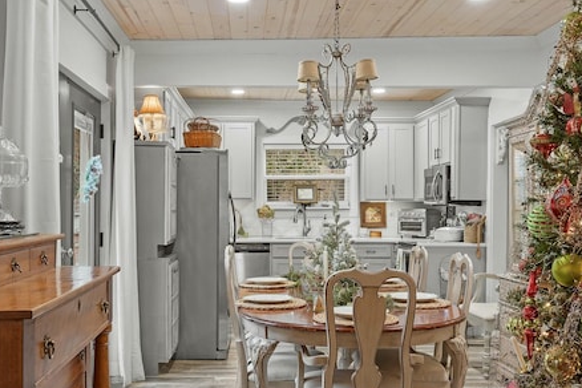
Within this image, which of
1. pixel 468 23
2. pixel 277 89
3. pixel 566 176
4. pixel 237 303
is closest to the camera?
pixel 566 176

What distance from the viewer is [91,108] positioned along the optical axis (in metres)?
4.27

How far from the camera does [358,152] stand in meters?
3.86

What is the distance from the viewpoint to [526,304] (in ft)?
5.96

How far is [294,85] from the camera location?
205 inches

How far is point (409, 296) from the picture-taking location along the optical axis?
2526 mm

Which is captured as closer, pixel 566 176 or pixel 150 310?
pixel 566 176

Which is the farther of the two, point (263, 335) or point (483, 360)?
point (483, 360)

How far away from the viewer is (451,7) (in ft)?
13.7

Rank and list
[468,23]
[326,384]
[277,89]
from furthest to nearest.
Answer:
[277,89]
[468,23]
[326,384]

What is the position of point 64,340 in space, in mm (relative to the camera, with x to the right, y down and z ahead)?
(-638, 413, 1710)

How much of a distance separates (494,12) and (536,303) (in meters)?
3.01

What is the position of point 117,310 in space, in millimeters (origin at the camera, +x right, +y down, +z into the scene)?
(-1232, 826, 4335)

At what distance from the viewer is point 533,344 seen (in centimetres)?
180

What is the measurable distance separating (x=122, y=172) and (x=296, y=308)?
192 centimetres

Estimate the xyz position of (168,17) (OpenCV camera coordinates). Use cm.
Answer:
(-85, -122, 432)

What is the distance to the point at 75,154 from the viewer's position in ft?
12.7

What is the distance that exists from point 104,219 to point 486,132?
3772 mm

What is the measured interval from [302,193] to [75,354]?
5.72 metres

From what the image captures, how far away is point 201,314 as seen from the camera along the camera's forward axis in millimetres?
5182

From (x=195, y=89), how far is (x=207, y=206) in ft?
6.82

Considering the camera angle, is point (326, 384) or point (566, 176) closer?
point (566, 176)

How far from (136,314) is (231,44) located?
2.21 metres
